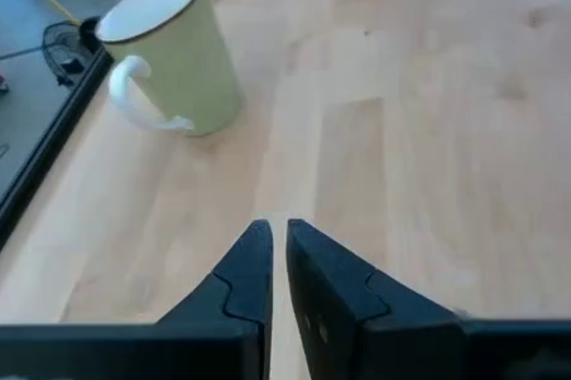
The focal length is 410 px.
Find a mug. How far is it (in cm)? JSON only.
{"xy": [159, 35], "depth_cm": 29.8}
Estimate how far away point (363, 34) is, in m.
0.39
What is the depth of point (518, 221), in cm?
22.7
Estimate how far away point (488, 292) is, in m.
0.21
